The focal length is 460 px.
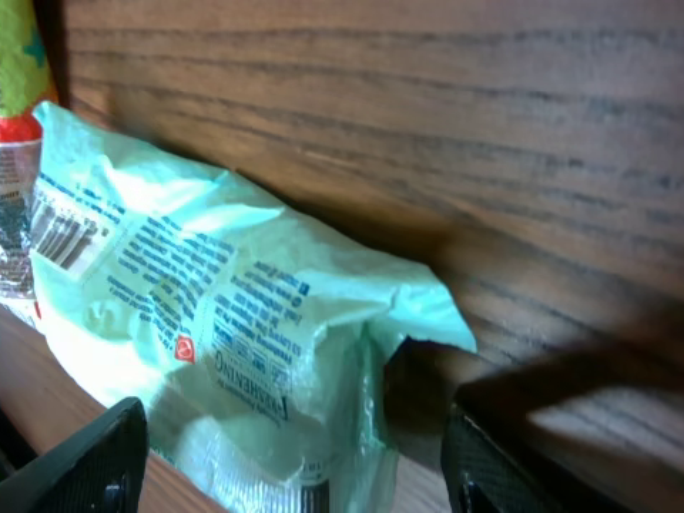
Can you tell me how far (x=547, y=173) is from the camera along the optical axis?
7.3cm

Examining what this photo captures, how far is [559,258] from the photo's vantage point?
3.00 inches

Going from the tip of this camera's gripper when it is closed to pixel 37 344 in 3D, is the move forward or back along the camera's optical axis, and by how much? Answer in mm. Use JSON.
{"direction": "forward", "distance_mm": 178}

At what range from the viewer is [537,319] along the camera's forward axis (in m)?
0.08

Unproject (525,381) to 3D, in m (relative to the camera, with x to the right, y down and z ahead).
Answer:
(0.033, 0.023, 0.088)

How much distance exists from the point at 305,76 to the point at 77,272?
0.240ft

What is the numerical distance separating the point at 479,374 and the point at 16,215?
6.12 inches

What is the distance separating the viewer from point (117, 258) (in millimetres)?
105

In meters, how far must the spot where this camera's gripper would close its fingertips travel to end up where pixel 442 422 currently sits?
0.03

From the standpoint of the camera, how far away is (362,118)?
8.6 cm

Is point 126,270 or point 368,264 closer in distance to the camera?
point 368,264

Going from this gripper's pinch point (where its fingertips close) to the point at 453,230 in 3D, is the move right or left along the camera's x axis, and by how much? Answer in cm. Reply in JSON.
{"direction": "right", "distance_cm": 3.0}

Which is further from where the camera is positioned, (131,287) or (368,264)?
(131,287)

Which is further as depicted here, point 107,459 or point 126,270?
point 126,270

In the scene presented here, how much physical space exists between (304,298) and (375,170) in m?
0.03

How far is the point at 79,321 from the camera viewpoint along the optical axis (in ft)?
0.34

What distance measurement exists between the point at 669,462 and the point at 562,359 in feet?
0.07

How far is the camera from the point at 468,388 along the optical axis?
0.10m

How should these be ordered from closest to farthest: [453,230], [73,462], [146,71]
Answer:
[73,462] < [453,230] < [146,71]

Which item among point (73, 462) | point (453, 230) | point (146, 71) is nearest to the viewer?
point (73, 462)

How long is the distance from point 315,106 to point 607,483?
0.09 m

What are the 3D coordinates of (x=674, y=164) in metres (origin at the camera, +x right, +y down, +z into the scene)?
(0.043, -0.012, 0.064)

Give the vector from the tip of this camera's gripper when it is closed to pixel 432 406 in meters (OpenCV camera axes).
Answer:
(0.030, -0.002, 0.008)

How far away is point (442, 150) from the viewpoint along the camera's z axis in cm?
8.0

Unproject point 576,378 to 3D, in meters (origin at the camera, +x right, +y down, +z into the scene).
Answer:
(0.039, 0.020, 0.082)

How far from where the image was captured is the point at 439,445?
10.5 cm

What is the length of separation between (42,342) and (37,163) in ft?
0.57
